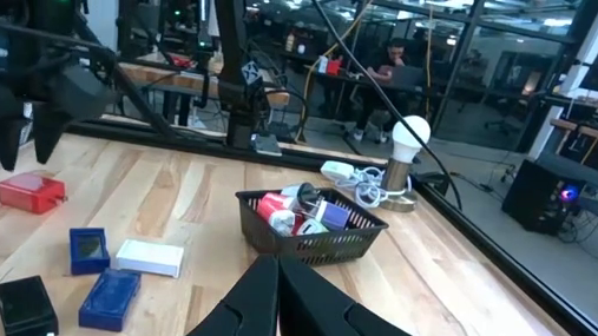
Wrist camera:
(1) which direction does the blue block seen at (104, 307) have to move sideways to be centered in the pic?
Solution: right
(2) When the red charger block seen at (31, 192) is moved to the blue block seen at (104, 307), is the motion up or down in the image?
Solution: down
(3) Is the width of the blue block seen at (104, 307) shorter than 6 centimeters? Yes or no?
Solution: Yes.
